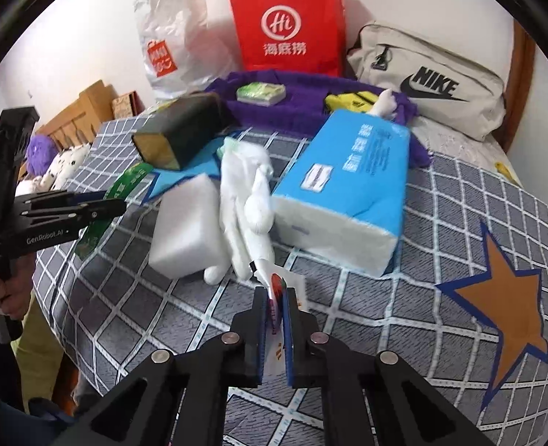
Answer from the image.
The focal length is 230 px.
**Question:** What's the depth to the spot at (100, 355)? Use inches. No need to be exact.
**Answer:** 5 in

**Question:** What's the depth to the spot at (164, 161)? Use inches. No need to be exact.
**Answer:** 11 in

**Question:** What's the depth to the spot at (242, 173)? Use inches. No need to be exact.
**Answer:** 8 in

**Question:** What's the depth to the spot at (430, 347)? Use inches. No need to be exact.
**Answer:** 4 in

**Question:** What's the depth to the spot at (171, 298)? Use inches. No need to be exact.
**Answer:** 7 in

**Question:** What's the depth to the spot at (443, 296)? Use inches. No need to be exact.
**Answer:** 5 in

